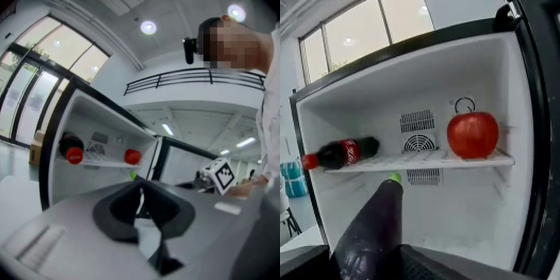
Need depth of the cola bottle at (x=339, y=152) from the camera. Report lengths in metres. About 0.293 metres.
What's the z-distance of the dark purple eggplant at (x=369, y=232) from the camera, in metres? Estimated at 0.085 metres.
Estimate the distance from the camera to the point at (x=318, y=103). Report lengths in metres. 0.287 metres from the camera.
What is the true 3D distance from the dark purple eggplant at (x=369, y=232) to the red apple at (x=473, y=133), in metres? Somewhere around 0.200 metres.
